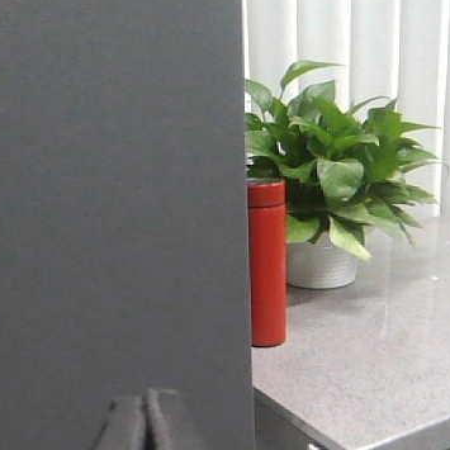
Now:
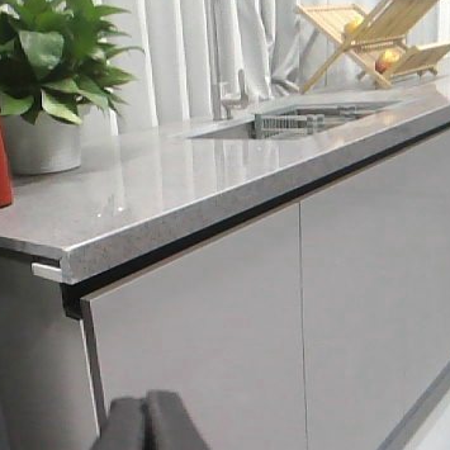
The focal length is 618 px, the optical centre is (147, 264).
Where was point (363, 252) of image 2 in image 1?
out of view
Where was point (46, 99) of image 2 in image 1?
[334, 228]
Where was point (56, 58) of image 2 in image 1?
[352, 189]
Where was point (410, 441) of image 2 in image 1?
out of view
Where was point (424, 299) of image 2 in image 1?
out of view
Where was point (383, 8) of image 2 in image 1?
out of view
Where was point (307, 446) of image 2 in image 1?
out of view
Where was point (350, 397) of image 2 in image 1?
out of view
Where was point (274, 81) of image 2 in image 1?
out of view
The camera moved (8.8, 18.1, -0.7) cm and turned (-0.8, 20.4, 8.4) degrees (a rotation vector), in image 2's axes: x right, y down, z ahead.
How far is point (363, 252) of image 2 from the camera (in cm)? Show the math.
Same point in image 1: out of view, so can't triangulate
Estimated depth ~ 123.4 cm
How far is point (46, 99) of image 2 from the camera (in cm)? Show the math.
Same point in image 1: (334, 228)
Lens distortion: small
Corrected for the turn = (334, 228) rotated by (0.8, -20.4, -8.4) degrees = (102, 211)
Shift in y = 211 - 99 = 112 px
Pixels from centre = 211 - 264 = -53 px
Depth = (focal length * move down - pixels from centre * move ahead) / shift = (618 * 18.1 - (-53) * (-0.7)) / 112 = (11185.8 - 37.1) / 112 = 11148.7 / 112 = 99.5 cm
